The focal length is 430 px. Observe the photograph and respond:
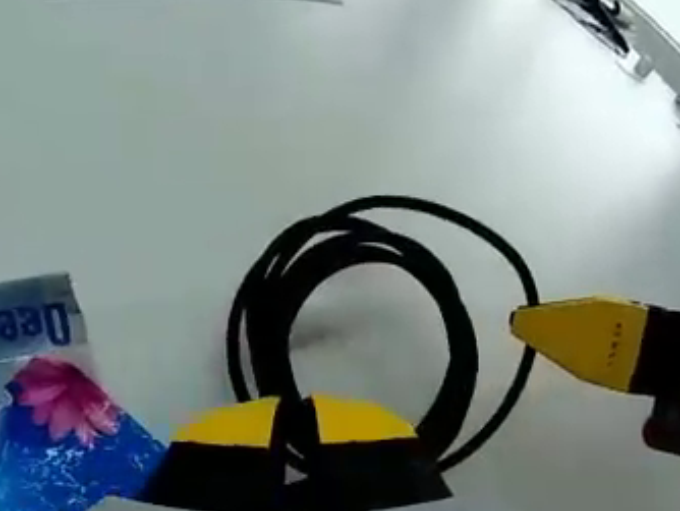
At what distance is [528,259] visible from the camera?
26.3cm

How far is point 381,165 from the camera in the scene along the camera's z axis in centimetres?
25.8

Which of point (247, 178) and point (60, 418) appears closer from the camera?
point (60, 418)

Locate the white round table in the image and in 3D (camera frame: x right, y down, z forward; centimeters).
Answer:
[143,88], at (-11.6, -9.8, 22.2)

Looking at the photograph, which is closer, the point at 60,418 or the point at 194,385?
the point at 60,418

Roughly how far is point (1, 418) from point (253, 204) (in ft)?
0.491

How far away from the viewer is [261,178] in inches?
8.59

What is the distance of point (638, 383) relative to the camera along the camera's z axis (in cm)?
10.3

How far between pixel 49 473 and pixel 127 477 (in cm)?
2.5

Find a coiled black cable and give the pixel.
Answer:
(375, 212)

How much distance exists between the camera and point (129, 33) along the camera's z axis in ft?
0.806

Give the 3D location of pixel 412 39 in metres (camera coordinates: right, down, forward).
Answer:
(0.076, -0.211, 0.385)

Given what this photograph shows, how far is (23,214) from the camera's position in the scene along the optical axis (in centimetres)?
15.5

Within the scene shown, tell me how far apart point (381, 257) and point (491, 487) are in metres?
0.121

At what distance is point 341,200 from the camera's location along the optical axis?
9.04 inches

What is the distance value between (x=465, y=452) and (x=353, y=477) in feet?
0.369

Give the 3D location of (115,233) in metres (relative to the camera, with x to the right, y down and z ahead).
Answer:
(-0.098, -0.008, 0.171)

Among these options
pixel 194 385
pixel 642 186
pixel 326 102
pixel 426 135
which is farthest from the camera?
pixel 642 186

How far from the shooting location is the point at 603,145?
0.439 m
